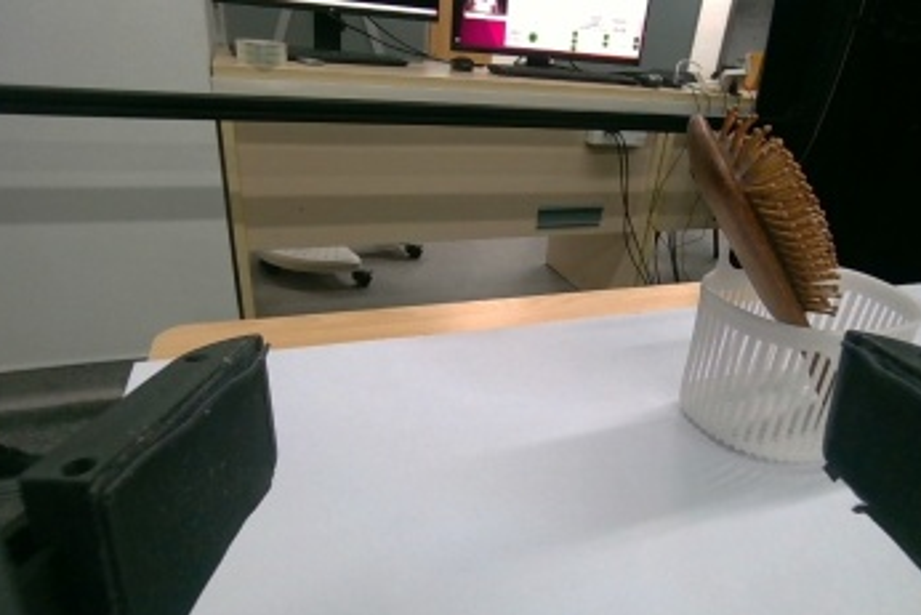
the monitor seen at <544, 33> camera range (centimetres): 170.1
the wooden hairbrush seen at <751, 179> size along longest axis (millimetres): 110
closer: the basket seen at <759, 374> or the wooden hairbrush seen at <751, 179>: wooden hairbrush
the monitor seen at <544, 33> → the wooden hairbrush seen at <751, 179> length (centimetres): 163.0
